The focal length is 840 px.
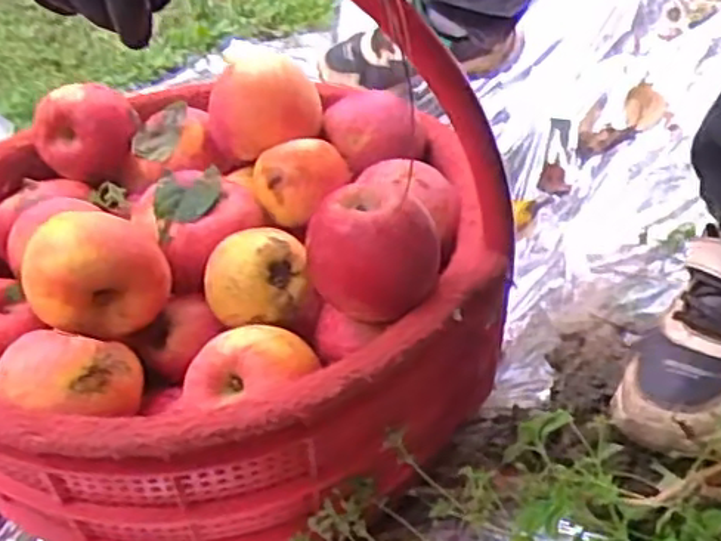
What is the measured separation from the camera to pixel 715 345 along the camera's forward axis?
1.646 feet

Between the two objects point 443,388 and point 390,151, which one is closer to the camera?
point 443,388

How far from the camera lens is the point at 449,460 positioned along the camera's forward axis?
54.7 cm

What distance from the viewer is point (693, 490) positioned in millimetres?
433

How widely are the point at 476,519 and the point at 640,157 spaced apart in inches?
27.46

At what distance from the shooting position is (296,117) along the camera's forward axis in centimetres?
56.2

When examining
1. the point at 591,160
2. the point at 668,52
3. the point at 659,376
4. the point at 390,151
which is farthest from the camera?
the point at 668,52

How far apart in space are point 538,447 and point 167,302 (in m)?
0.224

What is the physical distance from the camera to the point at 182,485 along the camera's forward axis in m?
0.420

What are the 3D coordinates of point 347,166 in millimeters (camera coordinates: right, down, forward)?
(-8, -68, 550)

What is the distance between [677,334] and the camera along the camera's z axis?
51.7 cm

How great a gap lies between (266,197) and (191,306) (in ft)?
0.283

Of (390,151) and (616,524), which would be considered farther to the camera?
(390,151)

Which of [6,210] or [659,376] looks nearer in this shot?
[659,376]

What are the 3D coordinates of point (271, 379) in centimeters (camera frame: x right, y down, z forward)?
(-4.5, 5.4, 41.7)

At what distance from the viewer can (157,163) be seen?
588 millimetres

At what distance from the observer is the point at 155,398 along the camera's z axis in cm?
47.0

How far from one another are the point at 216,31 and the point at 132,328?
2.564 feet

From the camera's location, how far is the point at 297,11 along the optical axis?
1268mm

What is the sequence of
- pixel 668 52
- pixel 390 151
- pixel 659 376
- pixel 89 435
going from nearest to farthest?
pixel 89 435 → pixel 659 376 → pixel 390 151 → pixel 668 52

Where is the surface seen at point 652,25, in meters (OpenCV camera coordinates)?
(0.498, -0.417, 1.432)

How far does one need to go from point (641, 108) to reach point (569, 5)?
0.349m

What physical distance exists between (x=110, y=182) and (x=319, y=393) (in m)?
0.279
